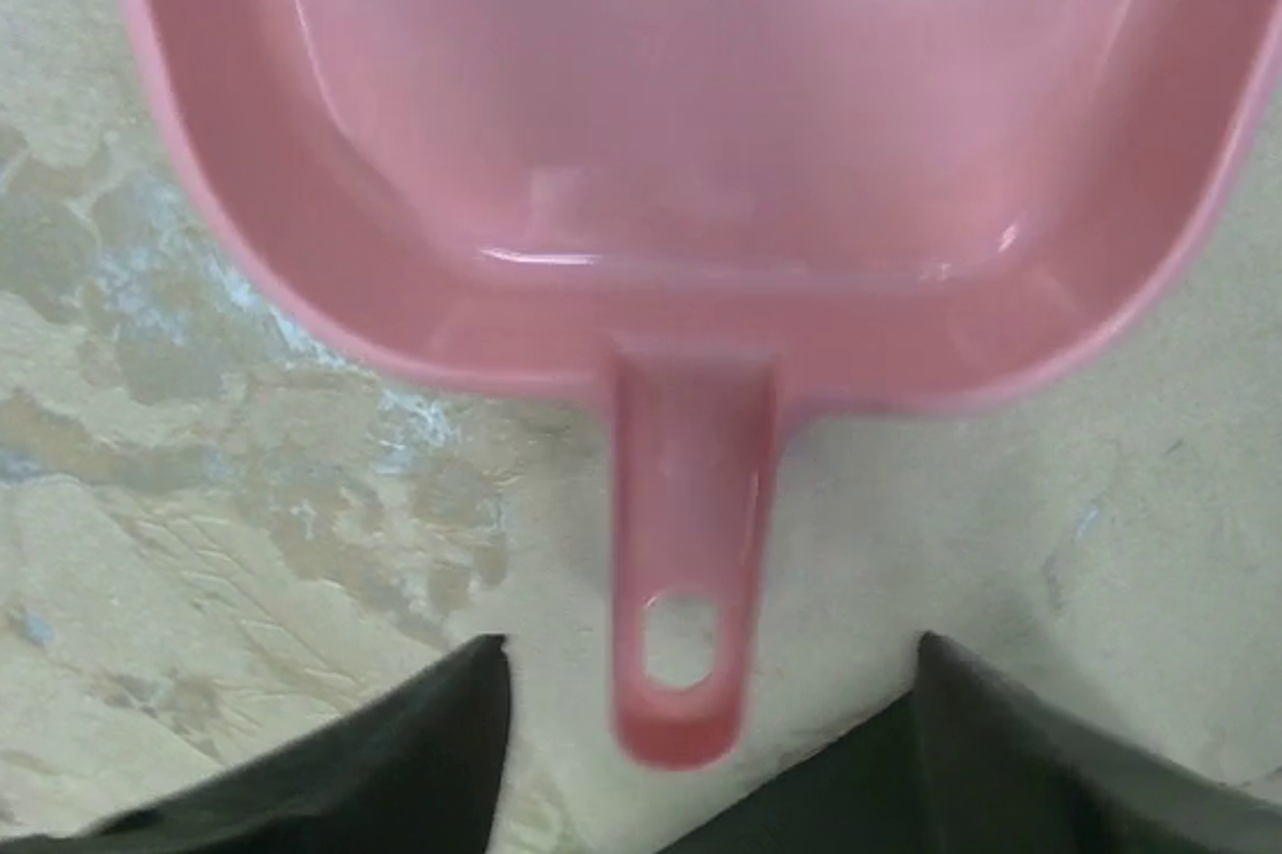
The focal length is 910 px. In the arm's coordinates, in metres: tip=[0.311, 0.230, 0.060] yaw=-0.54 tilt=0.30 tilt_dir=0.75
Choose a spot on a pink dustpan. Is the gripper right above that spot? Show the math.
Pink dustpan: pixel (715, 212)
Where the gripper would land: (700, 551)
Gap right in the picture ≈ 0.004 m
Gap up in the picture ≈ 0.060 m
Picture right, in the arm's axes = (cos(yaw), sin(yaw)) = (cos(-0.54), sin(-0.54)) = (0.858, -0.514)
Picture up, in the arm's axes = (-sin(yaw), cos(yaw)) = (0.514, 0.858)
Move = gap right · picture right + gap up · picture up = 0.004 · (0.858, -0.514) + 0.060 · (0.514, 0.858) = (0.034, 0.049) m
New position = tip + move = (0.311, 0.230) + (0.034, 0.049) = (0.345, 0.279) m
Distance to move = √(0.034² + 0.049²) = 0.060 m
Lined up (within 0.02 m)? 0.060 ≥ 0.02, so no
